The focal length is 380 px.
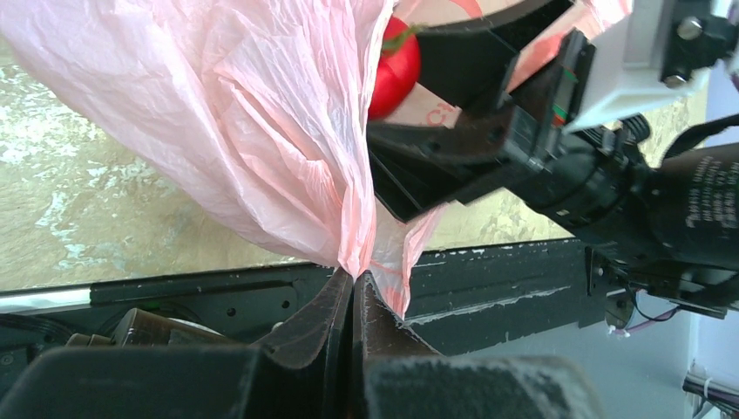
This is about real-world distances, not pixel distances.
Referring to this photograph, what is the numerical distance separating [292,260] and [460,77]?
184 mm

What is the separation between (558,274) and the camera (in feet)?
1.563

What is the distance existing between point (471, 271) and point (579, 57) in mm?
269

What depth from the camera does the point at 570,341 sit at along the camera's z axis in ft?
1.635

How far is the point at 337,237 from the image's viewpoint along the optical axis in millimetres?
143

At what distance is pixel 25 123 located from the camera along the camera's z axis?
0.697 feet

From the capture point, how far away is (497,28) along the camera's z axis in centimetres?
20.0

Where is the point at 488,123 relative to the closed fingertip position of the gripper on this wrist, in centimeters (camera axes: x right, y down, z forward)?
(5.4, -6.0, 0.3)

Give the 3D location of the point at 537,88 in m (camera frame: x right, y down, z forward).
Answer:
(0.073, -0.056, 0.169)

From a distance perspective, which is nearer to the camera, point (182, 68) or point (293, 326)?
point (293, 326)

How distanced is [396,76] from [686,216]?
15.2cm

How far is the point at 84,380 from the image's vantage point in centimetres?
3.1

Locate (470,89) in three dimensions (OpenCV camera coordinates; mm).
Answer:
(58, -75, 227)

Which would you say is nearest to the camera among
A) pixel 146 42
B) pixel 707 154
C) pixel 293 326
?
pixel 293 326

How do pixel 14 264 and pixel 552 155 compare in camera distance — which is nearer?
pixel 552 155

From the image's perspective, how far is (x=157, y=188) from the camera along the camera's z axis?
0.248 metres

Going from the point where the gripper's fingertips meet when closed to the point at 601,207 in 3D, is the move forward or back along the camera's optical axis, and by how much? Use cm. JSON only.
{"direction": "forward", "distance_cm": 4.3}

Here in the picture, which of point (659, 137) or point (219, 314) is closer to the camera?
point (219, 314)

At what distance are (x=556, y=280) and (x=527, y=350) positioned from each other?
95 millimetres

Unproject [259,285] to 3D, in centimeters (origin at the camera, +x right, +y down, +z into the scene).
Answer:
(-8.9, 5.6, 28.5)

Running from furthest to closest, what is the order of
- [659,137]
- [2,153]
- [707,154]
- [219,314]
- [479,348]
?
1. [659,137]
2. [479,348]
3. [219,314]
4. [2,153]
5. [707,154]

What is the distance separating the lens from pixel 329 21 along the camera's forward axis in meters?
0.145

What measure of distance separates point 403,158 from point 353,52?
6.1 cm

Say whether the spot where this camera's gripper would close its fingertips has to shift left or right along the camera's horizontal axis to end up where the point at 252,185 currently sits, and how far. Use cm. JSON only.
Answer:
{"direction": "left", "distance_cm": 4.0}

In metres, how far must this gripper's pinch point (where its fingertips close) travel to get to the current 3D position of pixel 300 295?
0.168

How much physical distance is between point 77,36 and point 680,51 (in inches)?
8.16

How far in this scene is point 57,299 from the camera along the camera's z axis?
225 millimetres
